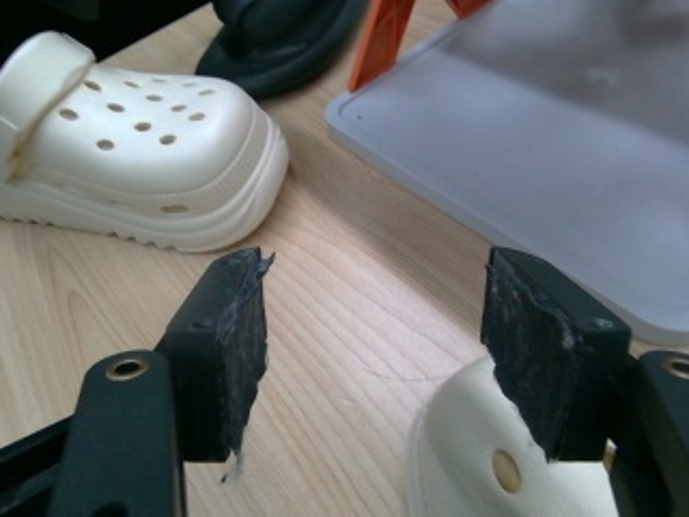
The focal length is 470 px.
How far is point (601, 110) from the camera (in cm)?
25.9
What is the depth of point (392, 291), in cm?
22.7
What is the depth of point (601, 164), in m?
0.236
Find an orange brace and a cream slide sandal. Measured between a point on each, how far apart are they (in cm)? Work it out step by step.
Orange brace: pixel (384, 48), depth ≈ 30.6 cm
Cream slide sandal: pixel (102, 149), depth ≈ 24.1 cm
Difference across the image ≈ 17.3 cm
Depth difference = 30.6 - 24.1 = 6.5 cm
Straight-line distance = √(difference across the image² + depth difference²) = √(17.3² + 6.5²) = 18.5 cm
